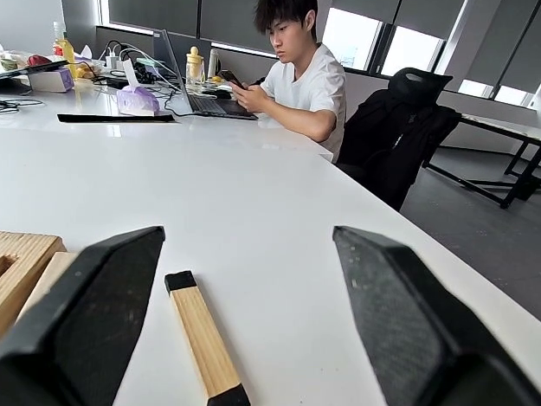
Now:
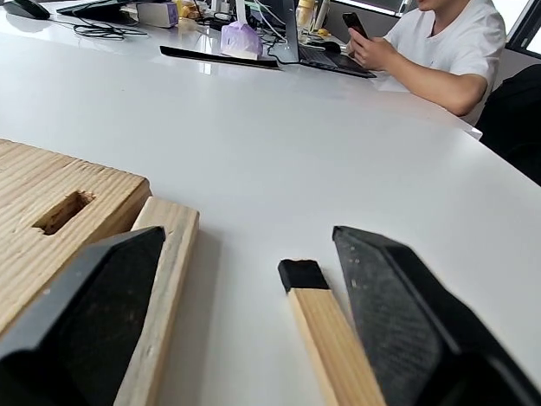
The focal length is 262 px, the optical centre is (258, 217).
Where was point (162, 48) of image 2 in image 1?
[60, 116]
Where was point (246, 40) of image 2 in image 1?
[140, 100]
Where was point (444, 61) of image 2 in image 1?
[305, 100]
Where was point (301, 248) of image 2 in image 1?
[186, 261]
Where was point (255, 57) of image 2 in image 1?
[152, 114]
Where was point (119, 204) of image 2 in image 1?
[38, 258]
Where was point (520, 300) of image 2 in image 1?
[327, 262]
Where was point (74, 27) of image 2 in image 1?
out of view
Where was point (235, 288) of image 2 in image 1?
hidden
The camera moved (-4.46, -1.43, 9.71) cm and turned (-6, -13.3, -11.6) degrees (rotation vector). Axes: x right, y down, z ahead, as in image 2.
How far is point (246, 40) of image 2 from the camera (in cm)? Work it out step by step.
In image 1: (140, 100)
Lens distortion: small
With the camera's turn undone = (140, 100) rotated by (6, 13.3, 11.6) degrees = (230, 59)
Disparity in y = 59 − 40 = 19 px
Pixels from centre = 59 − 217 = -158 px
Depth = (focal length × move down − pixels from centre × move ahead) ÷ disparity = (262 × (-1.43) − (-158) × 9.71) ÷ 19 = (-374.66 − (-1534.18)) ÷ 19 = 1159.52 ÷ 19 = 61.0 cm
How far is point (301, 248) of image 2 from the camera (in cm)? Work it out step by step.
In image 1: (186, 261)
Lens distortion: small
With the camera's turn undone = (186, 261) rotated by (6, 13.3, 11.6) degrees = (244, 224)
Disparity in x = 244 − 301 = -57 px
Pixels from centre = 244 − 258 = -14 px
Depth = (focal length × move right − pixels from centre × move ahead) ÷ disparity = (262 × (-4.46) − (-14) × 9.71) ÷ (-57) = (-1168.52 − (-135.94)) ÷ (-57) = -1032.58 ÷ (-57) = 18.1 cm
